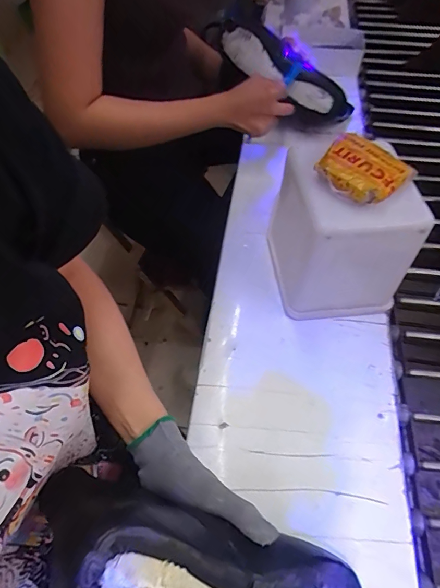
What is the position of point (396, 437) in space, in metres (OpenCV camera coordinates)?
(0.194, 0.157, 0.442)

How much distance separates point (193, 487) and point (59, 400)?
0.498 ft

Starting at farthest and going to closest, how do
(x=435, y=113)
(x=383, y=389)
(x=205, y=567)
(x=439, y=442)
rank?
1. (x=435, y=113)
2. (x=439, y=442)
3. (x=383, y=389)
4. (x=205, y=567)

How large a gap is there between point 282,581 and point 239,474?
13.8cm

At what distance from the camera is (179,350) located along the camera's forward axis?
1.188 meters

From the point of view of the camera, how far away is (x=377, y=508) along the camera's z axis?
1.310 feet

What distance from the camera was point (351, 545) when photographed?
0.382m

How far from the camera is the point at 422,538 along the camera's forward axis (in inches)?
16.28

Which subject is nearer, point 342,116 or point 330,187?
point 330,187

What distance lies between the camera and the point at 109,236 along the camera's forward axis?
3.327 feet

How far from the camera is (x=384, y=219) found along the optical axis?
1.323 ft

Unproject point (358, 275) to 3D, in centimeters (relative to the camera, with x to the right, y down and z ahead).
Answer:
(16.3, -2.2, 47.2)

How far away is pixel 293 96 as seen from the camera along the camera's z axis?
0.722m

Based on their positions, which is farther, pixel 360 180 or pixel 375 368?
pixel 375 368

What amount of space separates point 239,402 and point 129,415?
13.6cm

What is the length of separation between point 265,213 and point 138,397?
0.403m

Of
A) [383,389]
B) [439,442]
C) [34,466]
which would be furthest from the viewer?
[439,442]

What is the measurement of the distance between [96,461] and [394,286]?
1.258 feet

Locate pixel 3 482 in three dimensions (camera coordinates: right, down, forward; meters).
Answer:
(-0.113, 0.099, 0.211)

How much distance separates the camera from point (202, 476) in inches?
13.38

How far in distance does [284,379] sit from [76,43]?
51.3cm

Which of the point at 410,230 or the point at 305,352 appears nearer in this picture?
the point at 410,230

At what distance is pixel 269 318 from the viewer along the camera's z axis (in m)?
0.527
